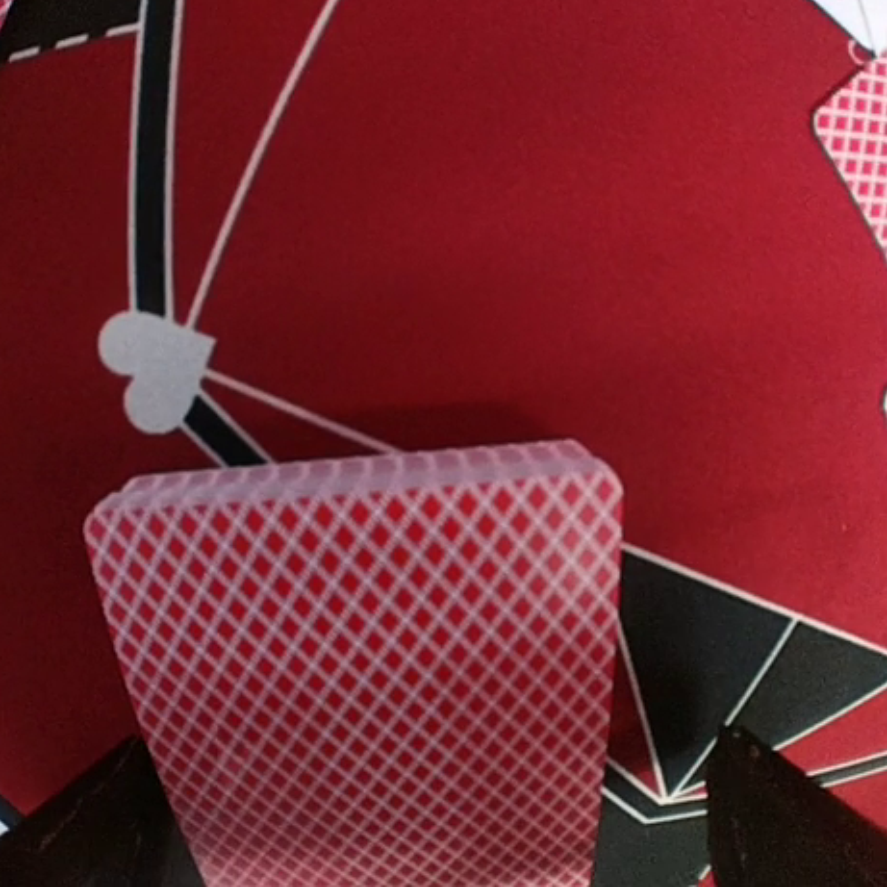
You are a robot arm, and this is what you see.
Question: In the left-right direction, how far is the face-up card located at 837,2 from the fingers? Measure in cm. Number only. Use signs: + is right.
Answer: +6.0

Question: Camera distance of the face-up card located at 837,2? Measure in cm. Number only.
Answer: 6.9

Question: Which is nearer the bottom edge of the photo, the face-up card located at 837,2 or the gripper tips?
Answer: the gripper tips

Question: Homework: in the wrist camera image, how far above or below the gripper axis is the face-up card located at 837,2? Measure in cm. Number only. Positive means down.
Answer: -11.8

